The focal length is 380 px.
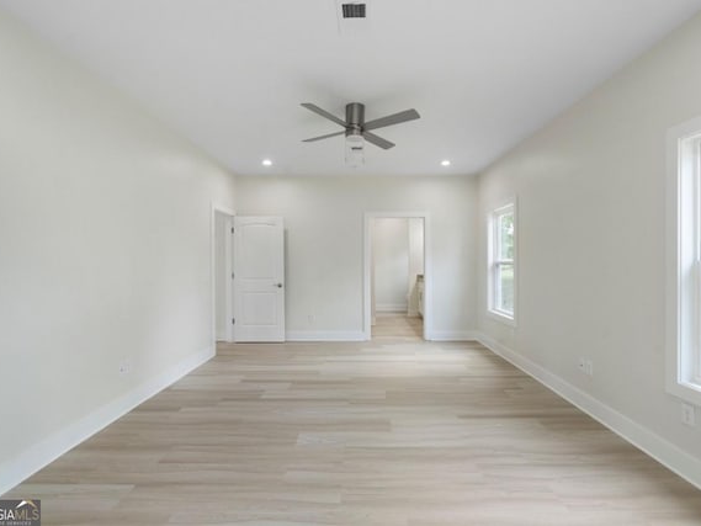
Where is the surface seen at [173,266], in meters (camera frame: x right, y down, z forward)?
(-1.82, 0.04, 3.95)

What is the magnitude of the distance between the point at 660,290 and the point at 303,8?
264 centimetres

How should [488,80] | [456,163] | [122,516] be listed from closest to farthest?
[122,516]
[488,80]
[456,163]

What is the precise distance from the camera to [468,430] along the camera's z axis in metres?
2.77

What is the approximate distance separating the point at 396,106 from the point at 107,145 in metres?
2.32

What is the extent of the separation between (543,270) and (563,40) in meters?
2.18

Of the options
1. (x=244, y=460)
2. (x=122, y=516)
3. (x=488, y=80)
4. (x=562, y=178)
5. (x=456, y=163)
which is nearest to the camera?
(x=122, y=516)

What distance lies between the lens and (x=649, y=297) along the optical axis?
2.40m

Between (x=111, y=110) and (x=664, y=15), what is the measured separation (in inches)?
145

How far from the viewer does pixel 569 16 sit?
209 centimetres

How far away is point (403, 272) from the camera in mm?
9863

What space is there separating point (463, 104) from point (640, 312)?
2.07m

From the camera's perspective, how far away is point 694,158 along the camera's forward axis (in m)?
2.16

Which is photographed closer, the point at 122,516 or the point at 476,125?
the point at 122,516

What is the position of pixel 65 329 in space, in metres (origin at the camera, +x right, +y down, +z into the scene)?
(-1.85, 0.43, 2.51)

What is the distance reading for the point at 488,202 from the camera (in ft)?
18.0

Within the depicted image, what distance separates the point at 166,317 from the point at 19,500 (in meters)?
1.96

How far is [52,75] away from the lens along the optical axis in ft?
7.92

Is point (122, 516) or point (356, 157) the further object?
point (356, 157)

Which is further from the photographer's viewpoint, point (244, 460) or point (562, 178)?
point (562, 178)

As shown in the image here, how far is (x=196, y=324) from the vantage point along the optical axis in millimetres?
4543

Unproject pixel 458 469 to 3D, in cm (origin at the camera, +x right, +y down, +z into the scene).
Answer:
(64, 123, 225)

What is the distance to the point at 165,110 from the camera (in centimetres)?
344
